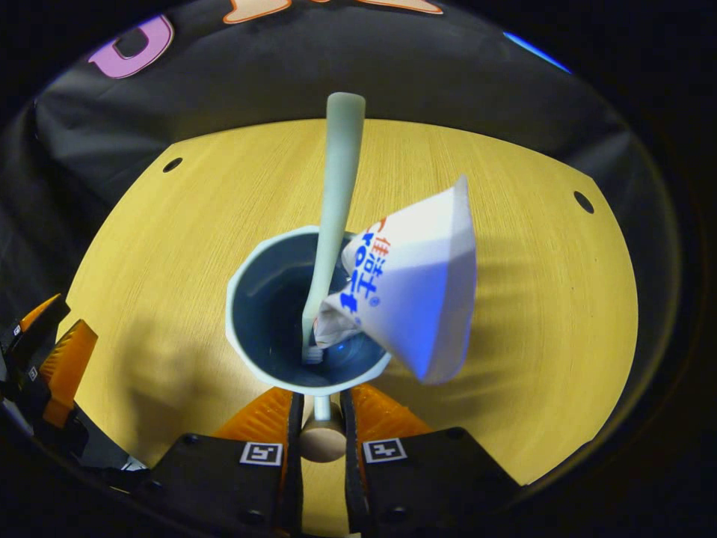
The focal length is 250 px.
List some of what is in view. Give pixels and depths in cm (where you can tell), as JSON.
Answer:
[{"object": "cup", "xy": [259, 360], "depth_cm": 10.2}, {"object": "toothbrush", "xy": [332, 224], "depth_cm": 9.3}, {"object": "toothpaste tube", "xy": [419, 287]}]

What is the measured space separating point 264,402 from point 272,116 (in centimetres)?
52.7

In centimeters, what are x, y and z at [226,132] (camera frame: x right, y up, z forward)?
(-28.8, 36.9, 40.9)

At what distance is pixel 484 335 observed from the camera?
20.7 centimetres

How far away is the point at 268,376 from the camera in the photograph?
9.4 cm

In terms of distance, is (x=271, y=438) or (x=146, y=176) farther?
(x=146, y=176)

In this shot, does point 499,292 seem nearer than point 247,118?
Yes

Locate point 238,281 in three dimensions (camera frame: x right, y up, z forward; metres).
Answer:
(-0.057, -0.007, 0.105)

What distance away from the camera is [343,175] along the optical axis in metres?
0.08

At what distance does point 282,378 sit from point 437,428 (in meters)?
0.17

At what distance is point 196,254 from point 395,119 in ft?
1.45

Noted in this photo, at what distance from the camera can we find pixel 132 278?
25.1 cm

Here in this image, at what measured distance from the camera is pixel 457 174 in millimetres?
304

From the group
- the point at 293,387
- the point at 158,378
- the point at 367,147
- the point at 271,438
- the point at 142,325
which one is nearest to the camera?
the point at 271,438

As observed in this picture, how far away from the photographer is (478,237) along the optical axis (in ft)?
0.84

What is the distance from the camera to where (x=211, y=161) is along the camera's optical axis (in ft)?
1.16

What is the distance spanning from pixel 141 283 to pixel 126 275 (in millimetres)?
57

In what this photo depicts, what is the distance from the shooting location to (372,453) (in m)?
0.06
